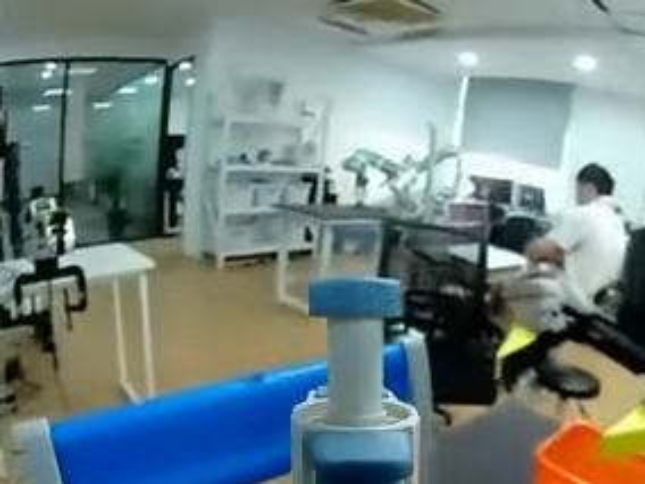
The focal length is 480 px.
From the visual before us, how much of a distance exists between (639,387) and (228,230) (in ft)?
12.487

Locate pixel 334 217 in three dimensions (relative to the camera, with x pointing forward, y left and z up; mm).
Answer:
(3220, -82, 168)

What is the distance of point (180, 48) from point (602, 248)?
5003 mm

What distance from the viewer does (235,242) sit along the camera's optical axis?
472.6 centimetres

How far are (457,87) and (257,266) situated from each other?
13.323ft

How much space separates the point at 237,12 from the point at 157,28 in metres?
1.103

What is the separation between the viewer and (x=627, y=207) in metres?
4.555

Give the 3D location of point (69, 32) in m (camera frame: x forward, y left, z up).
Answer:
(4.535, 2.775, 2.521)

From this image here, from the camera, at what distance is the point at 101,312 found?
128.14 inches

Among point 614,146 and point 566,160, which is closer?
point 614,146

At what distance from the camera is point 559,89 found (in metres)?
5.265

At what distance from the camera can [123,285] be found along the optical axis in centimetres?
394.0

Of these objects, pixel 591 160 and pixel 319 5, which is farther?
pixel 591 160

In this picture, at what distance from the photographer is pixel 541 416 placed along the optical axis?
2.548 ft

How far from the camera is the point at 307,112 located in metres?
5.127

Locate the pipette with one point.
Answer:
(350, 457)

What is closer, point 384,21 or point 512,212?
point 384,21

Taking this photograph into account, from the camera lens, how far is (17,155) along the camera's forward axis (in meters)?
2.537
